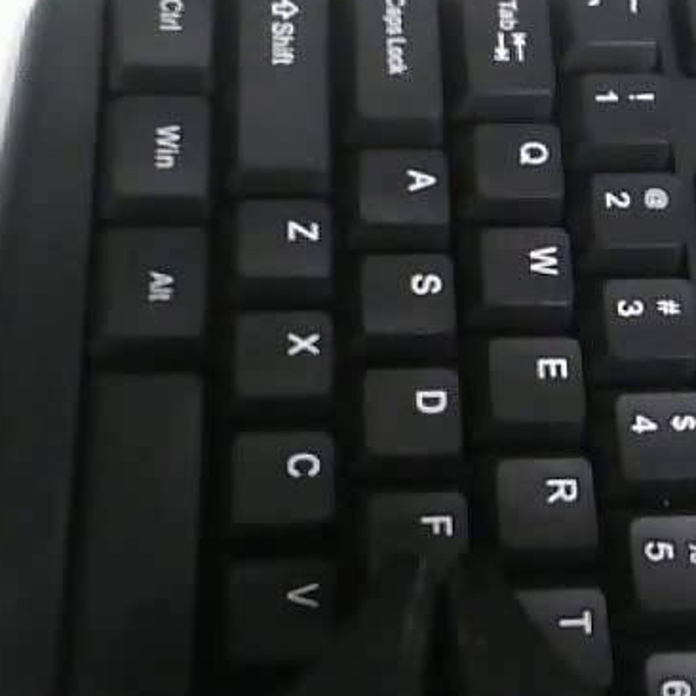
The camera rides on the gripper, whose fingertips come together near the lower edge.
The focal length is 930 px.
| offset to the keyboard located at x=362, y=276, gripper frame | 0.011 meters left, 0.042 meters up and 0.041 meters forward |
